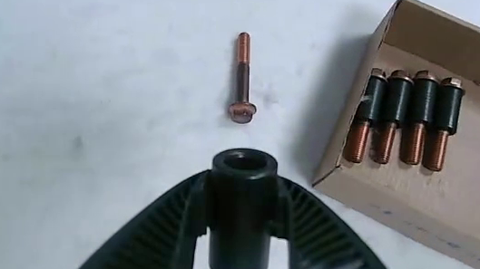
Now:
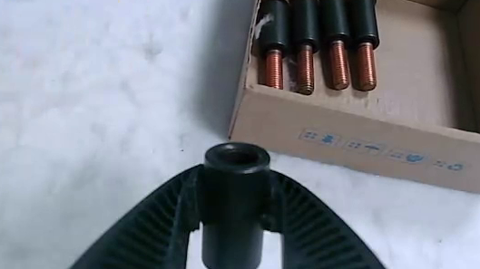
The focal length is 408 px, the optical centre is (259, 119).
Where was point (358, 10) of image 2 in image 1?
[446, 100]
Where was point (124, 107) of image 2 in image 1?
[242, 143]
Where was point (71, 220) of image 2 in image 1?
hidden
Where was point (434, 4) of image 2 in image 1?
out of view
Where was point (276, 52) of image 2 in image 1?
[365, 123]
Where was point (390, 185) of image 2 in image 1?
[431, 255]
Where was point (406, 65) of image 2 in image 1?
[476, 154]
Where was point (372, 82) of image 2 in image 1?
[438, 166]
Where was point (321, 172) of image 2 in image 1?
[377, 230]
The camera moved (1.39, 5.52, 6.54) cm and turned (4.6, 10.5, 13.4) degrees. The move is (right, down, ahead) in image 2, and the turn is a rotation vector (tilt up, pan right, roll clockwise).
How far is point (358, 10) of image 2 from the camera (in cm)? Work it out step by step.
In image 1: (446, 100)
Lens distortion: small
Without the rotation = (446, 100) rotated by (-4.6, -10.5, -13.4) degrees = (357, 101)
Shift in y = 101 - 10 = 91 px
Pixels from centre = 101 - 119 = -18 px
Depth = (focal length * move down - pixels from centre * move ahead) / shift = (408 * 5.52 - (-18) * 6.54) / 91 = (2252.16 - (-117.72)) / 91 = 2369.88 / 91 = 26.0 cm
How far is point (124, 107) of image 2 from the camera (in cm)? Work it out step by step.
In image 1: (242, 143)
Lens distortion: small
Without the rotation = (242, 143) rotated by (-4.6, -10.5, -13.4) degrees = (176, 189)
Shift in y = 189 - 107 = 82 px
Pixels from centre = 189 - 119 = 70 px
Depth = (focal length * move down - pixels from centre * move ahead) / shift = (408 * 5.52 - 70 * 6.54) / 82 = (2252.16 - 457.8) / 82 = 1794.36 / 82 = 21.9 cm
